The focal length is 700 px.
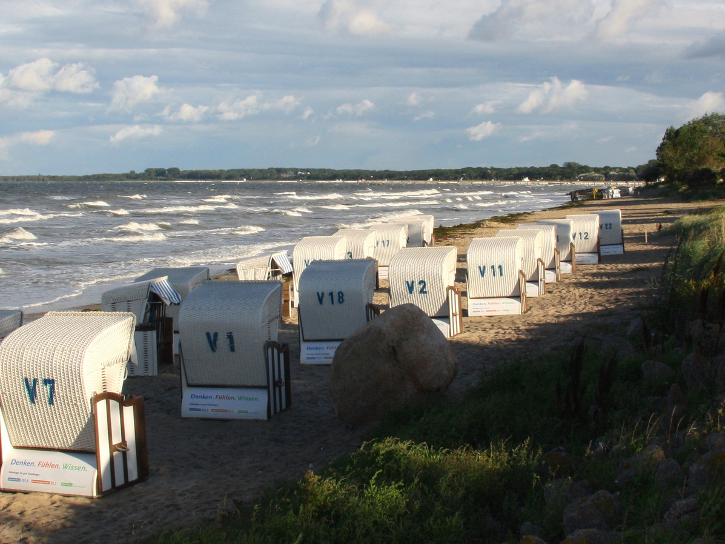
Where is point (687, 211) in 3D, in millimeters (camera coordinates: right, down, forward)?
(20762, -3886, 42768)

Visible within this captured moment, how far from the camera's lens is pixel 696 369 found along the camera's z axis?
632 centimetres

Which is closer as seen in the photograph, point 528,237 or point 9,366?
point 9,366

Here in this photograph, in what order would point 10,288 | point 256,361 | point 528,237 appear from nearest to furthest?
point 256,361 → point 528,237 → point 10,288

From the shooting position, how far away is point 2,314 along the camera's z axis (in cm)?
853

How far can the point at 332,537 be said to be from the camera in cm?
479

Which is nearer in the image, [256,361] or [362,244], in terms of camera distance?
[256,361]

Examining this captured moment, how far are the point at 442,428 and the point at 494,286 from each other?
7.61 m

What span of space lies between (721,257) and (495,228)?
27245 mm

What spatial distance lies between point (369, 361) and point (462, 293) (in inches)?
348

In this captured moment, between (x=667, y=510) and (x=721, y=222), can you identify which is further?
(x=721, y=222)

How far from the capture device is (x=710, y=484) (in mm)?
3922

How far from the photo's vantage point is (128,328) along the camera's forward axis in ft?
23.0

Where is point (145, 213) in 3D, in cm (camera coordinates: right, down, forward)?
(-1771, -483, 5958)

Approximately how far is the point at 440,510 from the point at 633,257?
62.6 ft

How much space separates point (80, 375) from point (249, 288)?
2.92 m

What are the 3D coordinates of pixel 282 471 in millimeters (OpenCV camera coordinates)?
(-784, 1988, 7152)

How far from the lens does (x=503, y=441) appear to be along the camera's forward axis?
5882 millimetres

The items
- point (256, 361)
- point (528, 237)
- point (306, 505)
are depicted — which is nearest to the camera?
point (306, 505)

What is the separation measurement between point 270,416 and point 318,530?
13.2 feet

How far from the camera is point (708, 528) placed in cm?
348

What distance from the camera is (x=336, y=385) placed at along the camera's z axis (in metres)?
7.99

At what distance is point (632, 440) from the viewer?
512 cm
